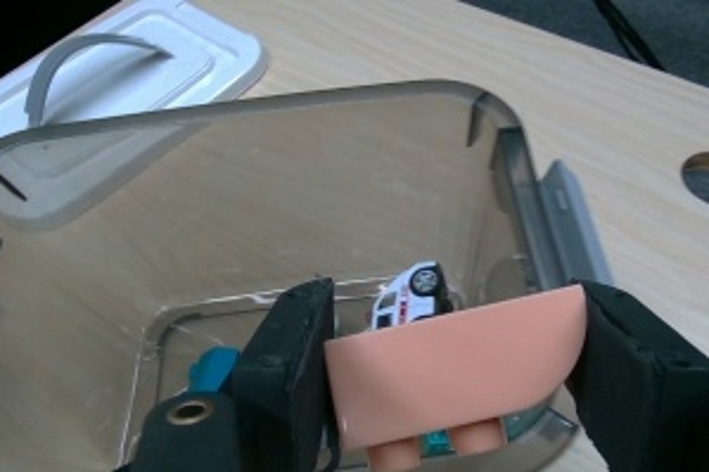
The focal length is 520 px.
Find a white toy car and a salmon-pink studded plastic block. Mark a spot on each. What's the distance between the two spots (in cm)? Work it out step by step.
White toy car: pixel (413, 292), depth ≈ 26.3 cm
Salmon-pink studded plastic block: pixel (451, 368), depth ≈ 8.9 cm
Difference in the image plane ≈ 1.1 cm
Depth difference = 26.3 - 8.9 = 17.4 cm
Total distance = √(difference in the image plane² + depth difference²) = √(1.1² + 17.4²) = 17.4 cm
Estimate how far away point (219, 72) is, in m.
0.422
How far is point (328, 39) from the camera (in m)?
0.452
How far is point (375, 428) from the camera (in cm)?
8.8
